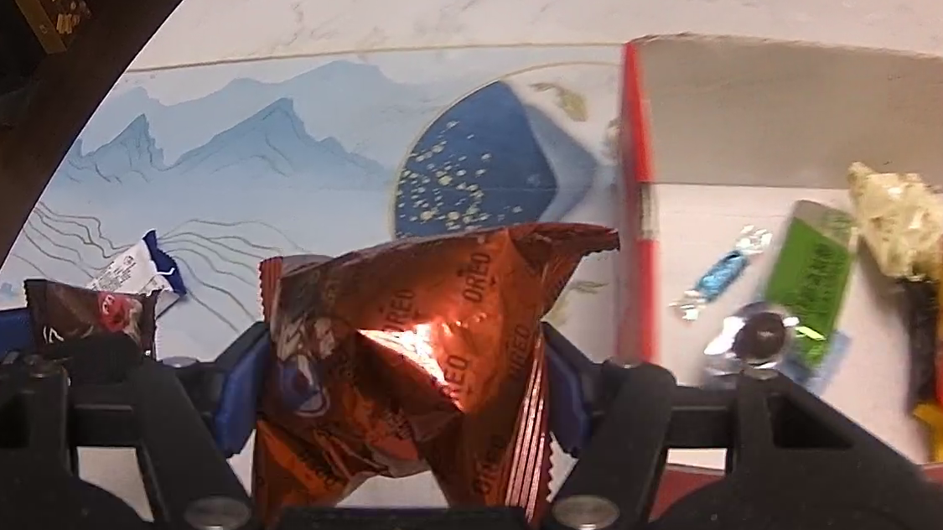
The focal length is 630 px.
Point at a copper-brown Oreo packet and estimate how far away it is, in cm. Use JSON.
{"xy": [410, 361], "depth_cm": 11.1}
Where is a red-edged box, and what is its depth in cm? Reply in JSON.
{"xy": [736, 130], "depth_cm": 31.7}
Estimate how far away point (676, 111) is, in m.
0.32
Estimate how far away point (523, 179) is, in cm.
38.7
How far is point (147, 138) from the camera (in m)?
0.48
